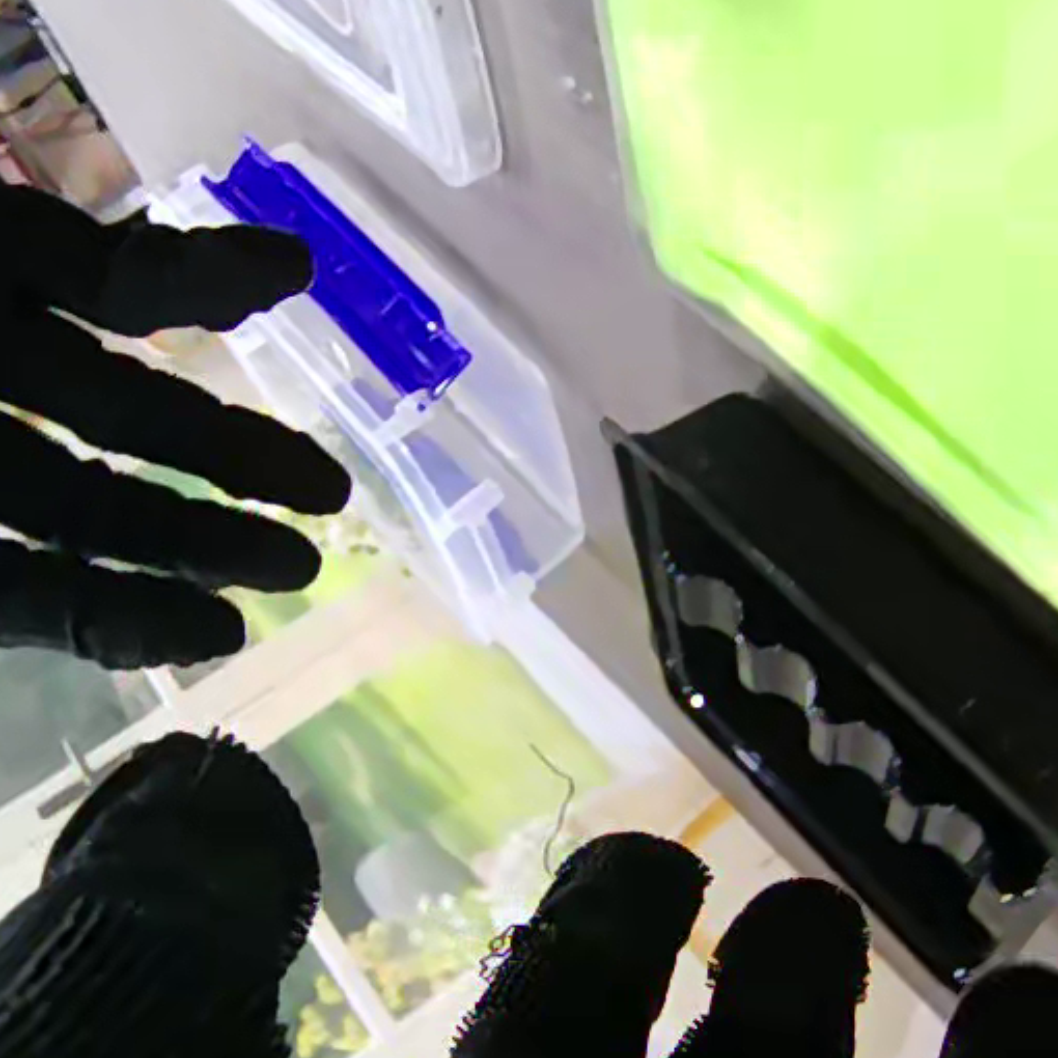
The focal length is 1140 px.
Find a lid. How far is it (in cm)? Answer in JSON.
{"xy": [384, 362], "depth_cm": 38.3}
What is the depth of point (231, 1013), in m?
0.072
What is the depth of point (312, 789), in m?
0.633
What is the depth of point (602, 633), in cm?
59.0
